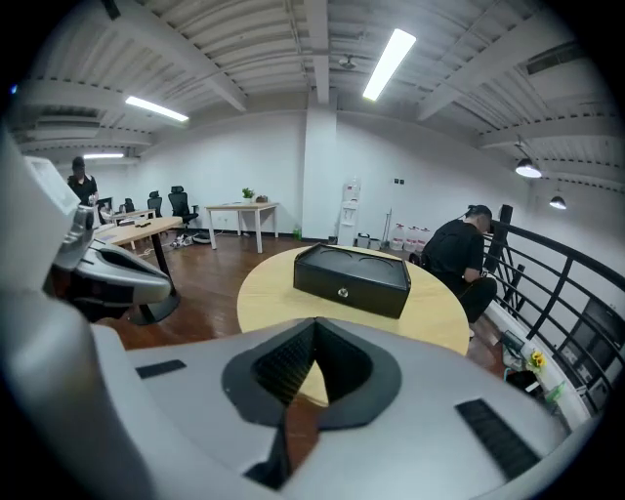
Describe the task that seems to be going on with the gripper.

The gripper seems to be approaching a black case on a round table, perhaps to open it or pick it up.

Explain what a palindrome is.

A palindrome is a word or phrase that reads the same forwards and backwards, such as "level".

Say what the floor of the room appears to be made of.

Dark reddish-brown wood

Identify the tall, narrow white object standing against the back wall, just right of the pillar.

It looks like a water dispenser.

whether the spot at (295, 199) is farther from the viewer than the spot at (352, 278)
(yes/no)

Yes

